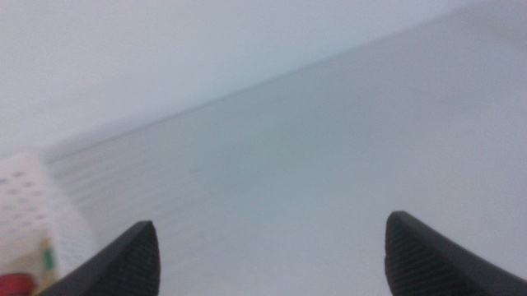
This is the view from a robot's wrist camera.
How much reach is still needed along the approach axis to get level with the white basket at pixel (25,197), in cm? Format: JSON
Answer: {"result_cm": 23.1}
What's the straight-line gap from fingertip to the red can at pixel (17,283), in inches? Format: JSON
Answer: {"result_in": 14.1}
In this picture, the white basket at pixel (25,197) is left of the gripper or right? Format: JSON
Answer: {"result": "left"}
